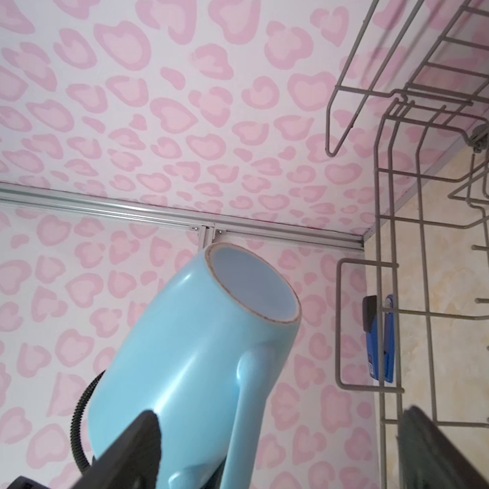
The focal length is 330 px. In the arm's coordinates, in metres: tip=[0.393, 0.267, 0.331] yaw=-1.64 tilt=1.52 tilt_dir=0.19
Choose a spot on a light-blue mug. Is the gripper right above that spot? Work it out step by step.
Light-blue mug: at (196, 353)
Going straight down, the gripper lands: right of the image
Gap right in the image: about -0.034 m
Gap up in the image: about 0.039 m
Image right, in the arm's axes = (cos(yaw), sin(yaw)) = (cos(-1.64), sin(-1.64)) = (-0.069, -0.998)
Image up, in the arm's axes = (-sin(yaw), cos(yaw)) = (0.998, -0.069)
Move = gap right * image right + gap up * image up = -0.034 * (-0.069, -0.998) + 0.039 * (0.998, -0.069) = (0.041, 0.031) m
New position = tip + move = (0.393, 0.267) + (0.041, 0.031) = (0.434, 0.298) m
Length of the move = sqrt(0.041^2 + 0.031^2) = 0.051 m
Lined up (within 0.02 m)? 0.051 >= 0.02, so no
